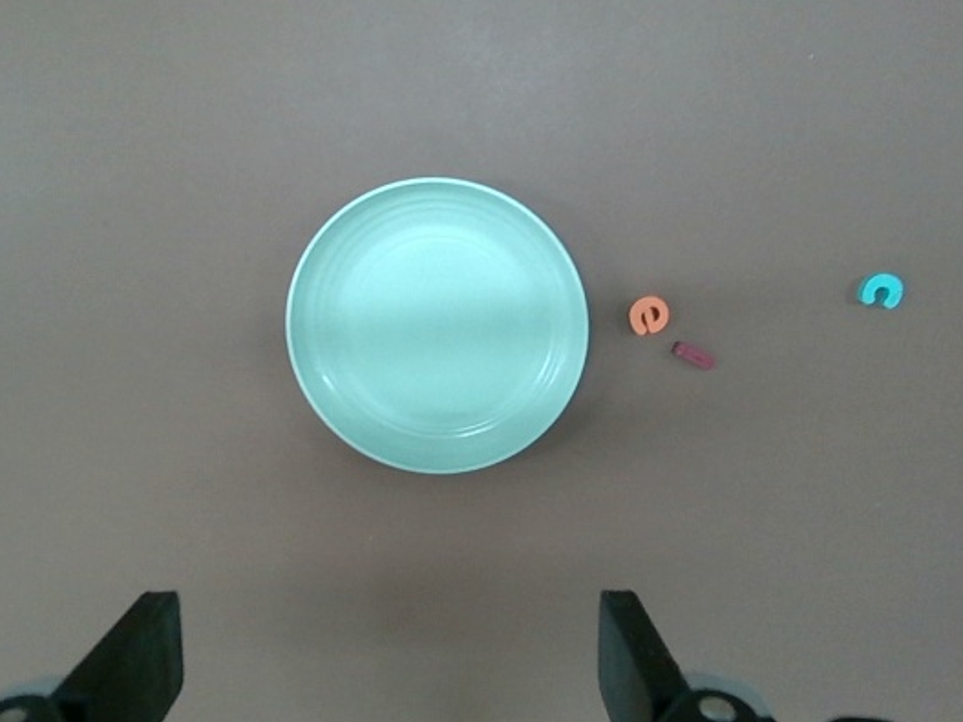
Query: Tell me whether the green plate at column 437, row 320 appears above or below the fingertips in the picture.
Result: The green plate at column 437, row 320 appears above the fingertips in the picture.
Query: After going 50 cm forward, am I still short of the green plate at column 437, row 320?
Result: No
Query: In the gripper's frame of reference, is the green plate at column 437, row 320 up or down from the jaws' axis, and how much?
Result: It's 4.6 cm up.
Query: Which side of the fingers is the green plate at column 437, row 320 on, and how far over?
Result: Roughly 1.0 cm right.
